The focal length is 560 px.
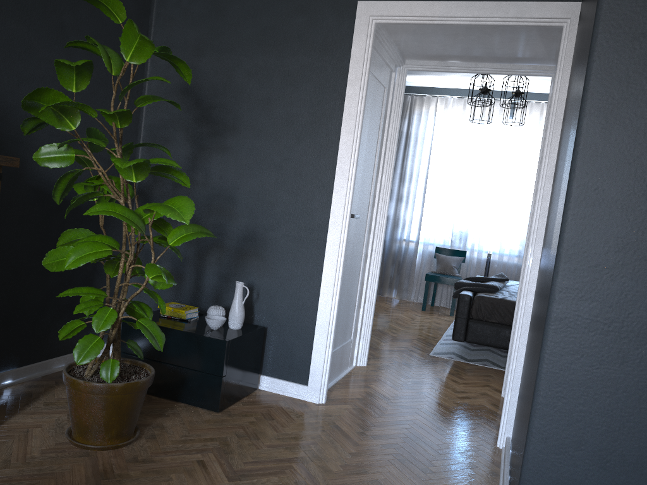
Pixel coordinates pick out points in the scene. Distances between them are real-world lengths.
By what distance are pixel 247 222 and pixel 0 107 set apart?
1397mm

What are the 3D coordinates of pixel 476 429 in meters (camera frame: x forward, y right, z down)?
(3.16, 0.86, 1.00)

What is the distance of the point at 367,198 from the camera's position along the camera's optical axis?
382 centimetres

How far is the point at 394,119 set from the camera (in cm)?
400

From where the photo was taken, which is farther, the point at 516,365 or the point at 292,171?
the point at 292,171

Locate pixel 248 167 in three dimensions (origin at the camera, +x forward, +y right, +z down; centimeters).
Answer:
(338, -45, -51)

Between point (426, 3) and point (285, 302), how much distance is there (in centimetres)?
182

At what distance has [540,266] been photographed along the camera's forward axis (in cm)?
267

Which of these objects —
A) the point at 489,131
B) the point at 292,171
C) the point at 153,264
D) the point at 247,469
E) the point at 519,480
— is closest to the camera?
the point at 519,480

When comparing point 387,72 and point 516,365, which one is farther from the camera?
point 387,72

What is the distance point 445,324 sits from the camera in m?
6.29

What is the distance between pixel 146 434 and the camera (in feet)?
8.38

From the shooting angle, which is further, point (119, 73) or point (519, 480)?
point (119, 73)

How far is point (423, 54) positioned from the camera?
12.4 ft

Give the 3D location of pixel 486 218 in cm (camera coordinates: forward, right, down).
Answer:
(727, 212, -43)

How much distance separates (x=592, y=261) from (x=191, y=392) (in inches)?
81.5

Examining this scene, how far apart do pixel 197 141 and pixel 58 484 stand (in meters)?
2.11

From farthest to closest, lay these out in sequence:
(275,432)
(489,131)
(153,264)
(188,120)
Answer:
(489,131)
(188,120)
(275,432)
(153,264)

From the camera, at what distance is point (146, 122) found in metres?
3.60

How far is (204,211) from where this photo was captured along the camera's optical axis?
3486 millimetres

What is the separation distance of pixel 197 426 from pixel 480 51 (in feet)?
9.11

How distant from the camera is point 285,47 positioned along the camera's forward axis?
3271 millimetres

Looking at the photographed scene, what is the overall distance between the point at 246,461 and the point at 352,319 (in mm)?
1659
